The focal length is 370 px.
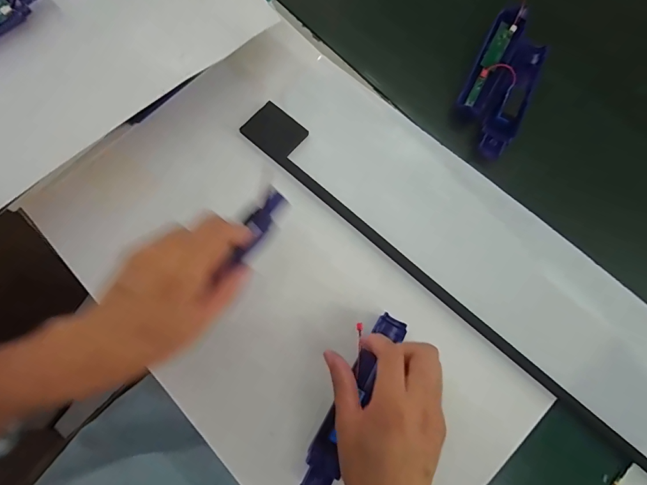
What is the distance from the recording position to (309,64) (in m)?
0.429

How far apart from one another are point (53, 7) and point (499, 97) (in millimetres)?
473

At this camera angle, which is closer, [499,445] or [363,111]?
[499,445]

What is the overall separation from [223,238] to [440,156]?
0.281 meters

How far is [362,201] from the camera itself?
44.2 centimetres

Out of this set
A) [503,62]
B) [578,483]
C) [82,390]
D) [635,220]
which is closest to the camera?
[82,390]

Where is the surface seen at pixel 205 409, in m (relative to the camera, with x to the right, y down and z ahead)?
(-0.126, 0.178, 0.404)

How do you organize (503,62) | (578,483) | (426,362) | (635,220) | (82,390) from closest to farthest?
(82,390)
(426,362)
(578,483)
(503,62)
(635,220)

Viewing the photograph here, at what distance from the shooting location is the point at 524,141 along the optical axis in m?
0.861

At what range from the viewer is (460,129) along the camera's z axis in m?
0.465

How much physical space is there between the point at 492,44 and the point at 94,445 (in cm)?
68.7

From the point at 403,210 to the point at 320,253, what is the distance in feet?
0.363

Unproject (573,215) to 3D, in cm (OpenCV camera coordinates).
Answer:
(51.4, -5.7, 77.4)

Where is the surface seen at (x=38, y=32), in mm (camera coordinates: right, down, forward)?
(-265, -195, 335)

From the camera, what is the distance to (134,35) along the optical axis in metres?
0.368

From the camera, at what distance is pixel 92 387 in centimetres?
25.4

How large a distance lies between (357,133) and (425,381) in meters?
0.276

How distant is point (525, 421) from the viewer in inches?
14.73

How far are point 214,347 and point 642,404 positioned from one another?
43.8cm

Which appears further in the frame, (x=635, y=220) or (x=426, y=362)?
(x=635, y=220)

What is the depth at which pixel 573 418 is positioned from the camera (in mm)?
368

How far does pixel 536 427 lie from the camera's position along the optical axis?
370 millimetres
